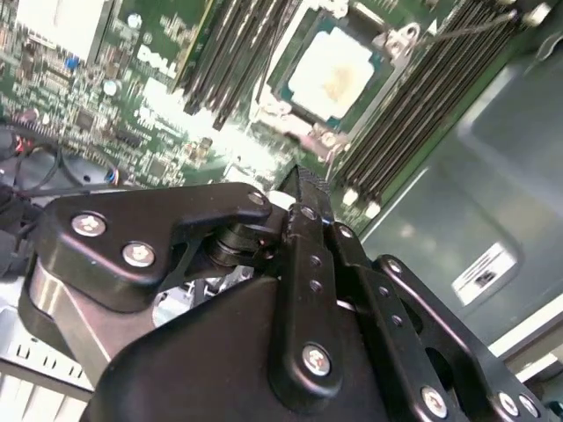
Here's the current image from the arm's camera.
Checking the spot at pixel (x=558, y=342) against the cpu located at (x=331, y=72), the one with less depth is the spot at pixel (x=558, y=342).
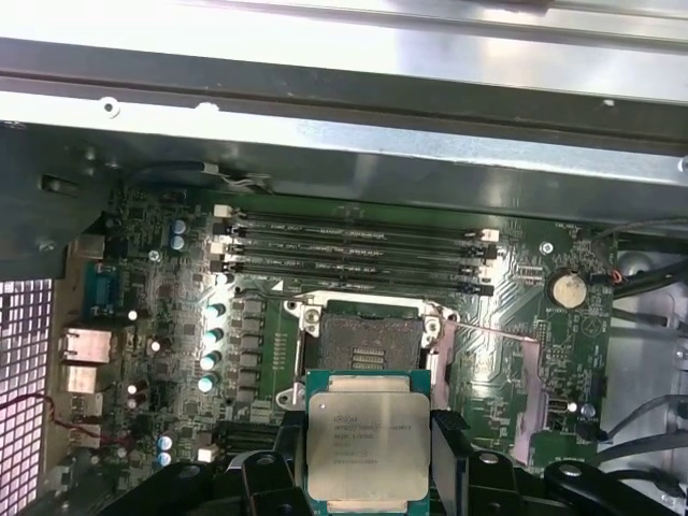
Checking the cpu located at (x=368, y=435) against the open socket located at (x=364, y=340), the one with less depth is the cpu.
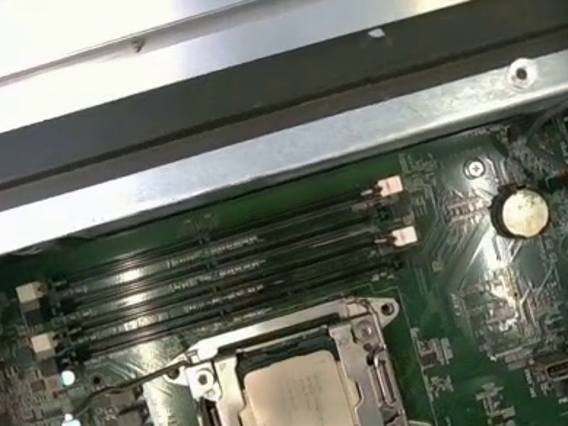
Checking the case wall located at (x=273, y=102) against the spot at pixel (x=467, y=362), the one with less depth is the case wall located at (x=273, y=102).
